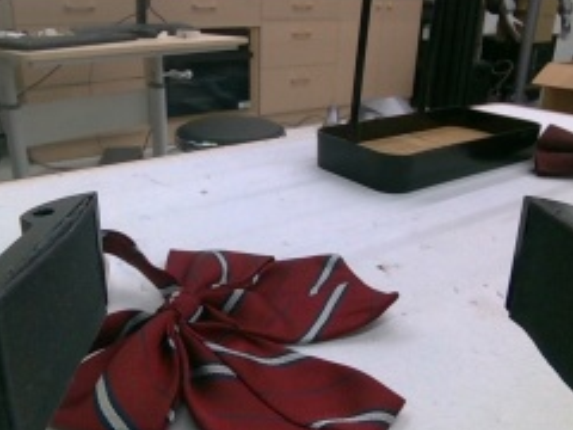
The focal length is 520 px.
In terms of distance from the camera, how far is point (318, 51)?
10.405 ft

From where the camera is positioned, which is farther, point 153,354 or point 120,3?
point 120,3

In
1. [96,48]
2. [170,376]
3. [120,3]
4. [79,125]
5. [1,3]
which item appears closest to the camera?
[170,376]

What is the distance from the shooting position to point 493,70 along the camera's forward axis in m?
3.41

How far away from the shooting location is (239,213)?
0.35m

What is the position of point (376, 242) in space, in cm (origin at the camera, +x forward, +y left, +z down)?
(31.1, -5.2, 1.6)

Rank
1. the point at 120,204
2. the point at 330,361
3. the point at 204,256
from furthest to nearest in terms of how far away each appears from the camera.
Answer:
the point at 120,204 → the point at 204,256 → the point at 330,361

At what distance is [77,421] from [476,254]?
225mm

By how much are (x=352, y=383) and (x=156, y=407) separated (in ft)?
0.23

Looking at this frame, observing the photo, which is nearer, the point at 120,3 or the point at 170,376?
the point at 170,376

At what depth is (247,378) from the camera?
189mm

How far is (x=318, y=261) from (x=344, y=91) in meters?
3.26

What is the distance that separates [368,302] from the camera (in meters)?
0.23

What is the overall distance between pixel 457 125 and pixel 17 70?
2282 mm

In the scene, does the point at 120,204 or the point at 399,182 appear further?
the point at 399,182

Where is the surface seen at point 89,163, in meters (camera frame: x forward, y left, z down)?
(2.462, 0.960, -0.250)

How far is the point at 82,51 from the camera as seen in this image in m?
1.33

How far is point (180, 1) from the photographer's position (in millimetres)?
2563

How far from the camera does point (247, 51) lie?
2.94 m

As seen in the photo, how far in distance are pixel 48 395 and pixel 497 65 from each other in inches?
149.88

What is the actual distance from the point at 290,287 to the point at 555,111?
230.6cm

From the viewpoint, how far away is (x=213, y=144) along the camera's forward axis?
4.458 ft

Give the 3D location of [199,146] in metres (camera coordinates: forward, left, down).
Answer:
(1.369, 0.234, -0.182)
